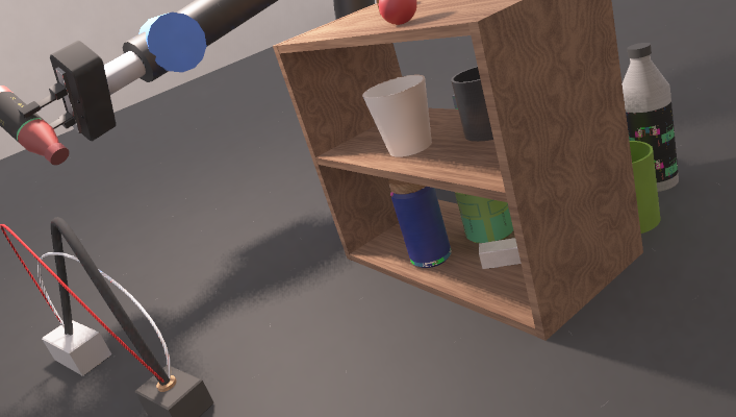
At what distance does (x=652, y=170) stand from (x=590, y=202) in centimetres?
16.3

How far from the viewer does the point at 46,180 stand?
90.51 inches

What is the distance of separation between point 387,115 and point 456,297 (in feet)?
0.844

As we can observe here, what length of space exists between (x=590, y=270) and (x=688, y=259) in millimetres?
133

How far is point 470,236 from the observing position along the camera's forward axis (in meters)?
0.898

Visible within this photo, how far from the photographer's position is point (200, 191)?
158.1cm

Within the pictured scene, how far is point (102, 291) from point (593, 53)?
0.632 m

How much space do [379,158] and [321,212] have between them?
0.409 metres

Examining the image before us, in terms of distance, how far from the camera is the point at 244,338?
871mm

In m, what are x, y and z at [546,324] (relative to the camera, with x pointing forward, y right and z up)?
(0.683, 0.202, -0.132)

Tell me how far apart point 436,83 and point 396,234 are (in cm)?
97.3

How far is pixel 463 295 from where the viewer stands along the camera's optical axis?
79.2 cm

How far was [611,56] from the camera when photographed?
0.673 m

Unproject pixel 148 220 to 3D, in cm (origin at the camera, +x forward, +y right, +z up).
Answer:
(148.9, -56.0, -3.1)

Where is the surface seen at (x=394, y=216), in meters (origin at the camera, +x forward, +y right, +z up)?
(1.032, 0.045, -0.014)

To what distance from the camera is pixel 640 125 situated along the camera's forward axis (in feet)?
2.864

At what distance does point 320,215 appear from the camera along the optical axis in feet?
3.936

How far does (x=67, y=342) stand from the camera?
91.4 centimetres
